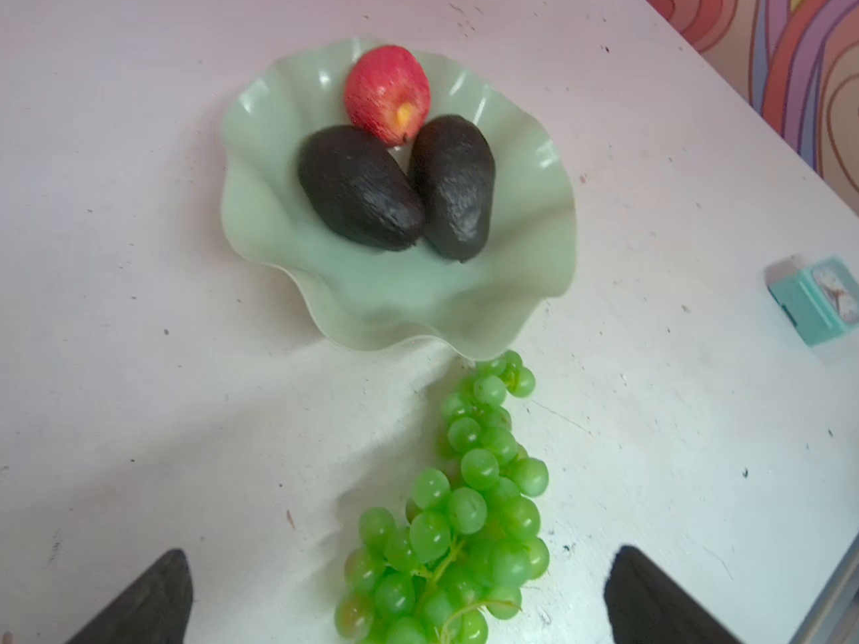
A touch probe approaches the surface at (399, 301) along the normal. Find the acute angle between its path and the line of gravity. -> 0°
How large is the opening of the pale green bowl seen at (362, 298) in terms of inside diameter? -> 20.8 cm
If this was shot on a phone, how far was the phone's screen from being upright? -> 58°
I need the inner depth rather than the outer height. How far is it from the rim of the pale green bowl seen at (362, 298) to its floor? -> 5.8 cm
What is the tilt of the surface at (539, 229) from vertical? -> 37°
